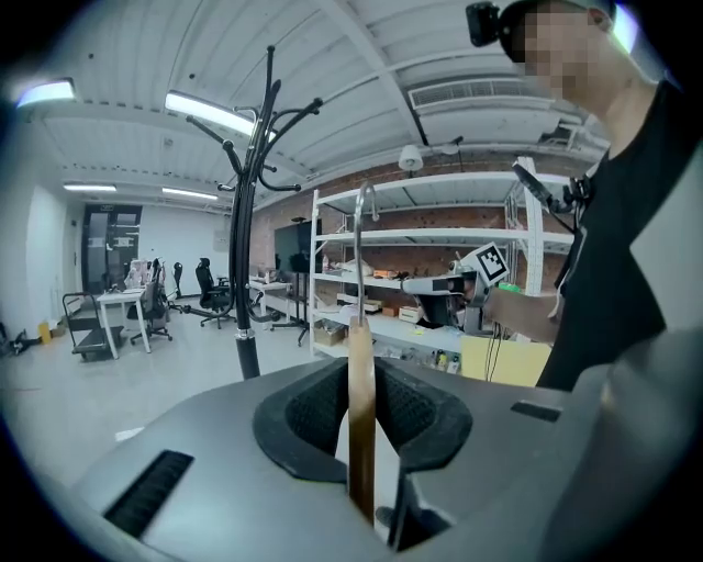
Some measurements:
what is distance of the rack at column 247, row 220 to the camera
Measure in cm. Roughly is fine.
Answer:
33 cm
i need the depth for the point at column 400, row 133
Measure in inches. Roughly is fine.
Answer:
66 in
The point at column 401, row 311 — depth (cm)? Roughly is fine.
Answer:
162 cm
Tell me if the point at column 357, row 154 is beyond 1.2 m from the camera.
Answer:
yes
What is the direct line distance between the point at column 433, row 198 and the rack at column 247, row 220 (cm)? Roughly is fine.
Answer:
168 cm
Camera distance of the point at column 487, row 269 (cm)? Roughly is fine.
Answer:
24 cm
